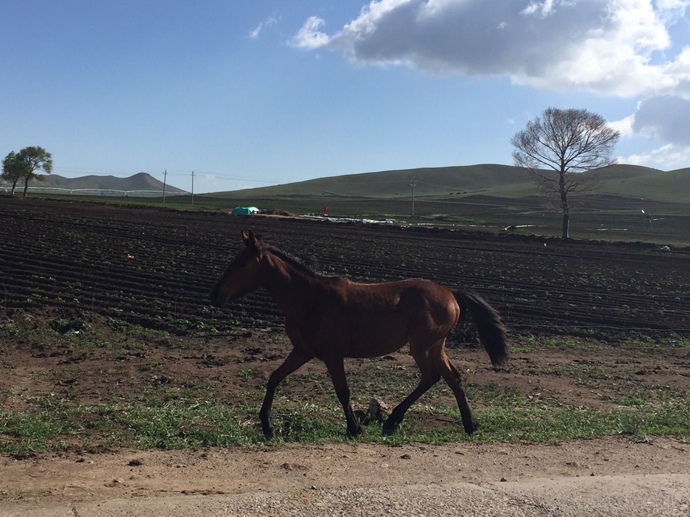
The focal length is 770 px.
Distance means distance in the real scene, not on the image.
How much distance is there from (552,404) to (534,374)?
242 cm

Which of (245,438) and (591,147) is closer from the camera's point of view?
(245,438)

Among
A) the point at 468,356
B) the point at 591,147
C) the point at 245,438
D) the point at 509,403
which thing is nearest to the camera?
the point at 245,438

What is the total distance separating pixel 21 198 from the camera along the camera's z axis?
65.5 meters

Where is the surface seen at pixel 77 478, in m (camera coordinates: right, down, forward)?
(-2.01, 1.66, 5.68)

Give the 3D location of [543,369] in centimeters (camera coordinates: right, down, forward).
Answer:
(354, 201, 1423)

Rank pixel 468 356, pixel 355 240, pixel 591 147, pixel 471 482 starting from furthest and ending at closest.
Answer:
pixel 591 147 → pixel 355 240 → pixel 468 356 → pixel 471 482

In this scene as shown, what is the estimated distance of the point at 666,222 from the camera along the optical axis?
77.8 metres

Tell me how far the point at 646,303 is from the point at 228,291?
19.0 metres

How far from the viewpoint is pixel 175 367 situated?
12661 mm

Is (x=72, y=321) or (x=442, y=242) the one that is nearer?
(x=72, y=321)

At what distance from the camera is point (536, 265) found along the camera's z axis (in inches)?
1285

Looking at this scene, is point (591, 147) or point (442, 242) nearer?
point (442, 242)

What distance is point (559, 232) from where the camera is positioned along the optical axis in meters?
67.1

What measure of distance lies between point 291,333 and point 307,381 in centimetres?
347

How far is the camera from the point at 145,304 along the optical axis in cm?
1828

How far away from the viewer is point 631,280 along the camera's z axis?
29.5m

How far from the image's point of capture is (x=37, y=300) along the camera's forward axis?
17.3 meters

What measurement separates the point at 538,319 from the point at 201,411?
13.2 meters

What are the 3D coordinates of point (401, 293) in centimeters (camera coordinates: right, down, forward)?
(62, 40, 878)

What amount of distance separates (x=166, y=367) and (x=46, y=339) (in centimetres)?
327

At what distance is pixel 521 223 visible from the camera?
7678 centimetres

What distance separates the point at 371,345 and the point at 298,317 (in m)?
0.88
